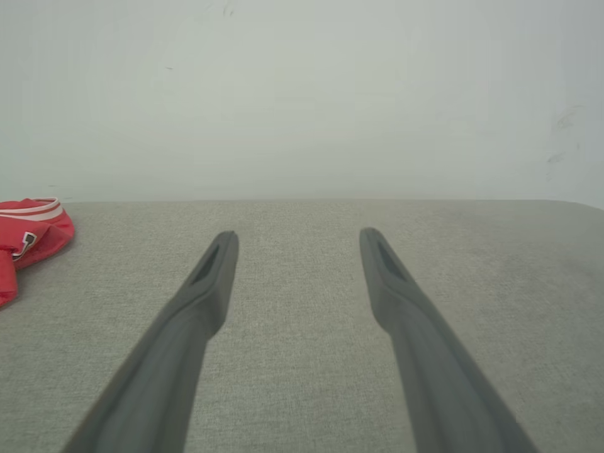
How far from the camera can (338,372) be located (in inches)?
9.08

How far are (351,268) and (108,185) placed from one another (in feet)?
1.796

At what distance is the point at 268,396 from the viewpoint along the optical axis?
0.215 meters

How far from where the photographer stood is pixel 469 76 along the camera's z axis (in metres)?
0.583

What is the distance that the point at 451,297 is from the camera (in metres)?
0.299

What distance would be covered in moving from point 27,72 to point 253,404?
0.653 m

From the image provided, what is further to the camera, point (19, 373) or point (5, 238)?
point (5, 238)

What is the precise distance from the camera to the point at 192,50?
0.517 metres

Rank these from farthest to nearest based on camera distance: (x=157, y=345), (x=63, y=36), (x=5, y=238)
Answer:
(x=63, y=36) → (x=5, y=238) → (x=157, y=345)

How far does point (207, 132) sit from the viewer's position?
0.590 metres

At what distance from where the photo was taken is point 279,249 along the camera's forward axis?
351 mm

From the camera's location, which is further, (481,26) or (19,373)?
(481,26)

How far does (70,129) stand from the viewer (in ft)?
1.849

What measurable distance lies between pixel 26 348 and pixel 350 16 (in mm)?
612

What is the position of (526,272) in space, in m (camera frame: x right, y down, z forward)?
(0.257, 0.053, 0.338)

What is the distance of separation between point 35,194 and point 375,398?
74.1 cm

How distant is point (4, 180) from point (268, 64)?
569 mm

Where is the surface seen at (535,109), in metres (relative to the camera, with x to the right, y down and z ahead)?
(0.510, -0.256, 0.631)

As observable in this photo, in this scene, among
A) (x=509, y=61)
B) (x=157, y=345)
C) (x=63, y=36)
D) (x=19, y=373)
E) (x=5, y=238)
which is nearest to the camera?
(x=157, y=345)

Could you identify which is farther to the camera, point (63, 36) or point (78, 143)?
point (78, 143)

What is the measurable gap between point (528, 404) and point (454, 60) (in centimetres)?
58.7

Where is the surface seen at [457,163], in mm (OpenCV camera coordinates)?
(355, -144, 679)

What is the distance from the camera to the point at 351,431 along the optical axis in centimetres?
19.9
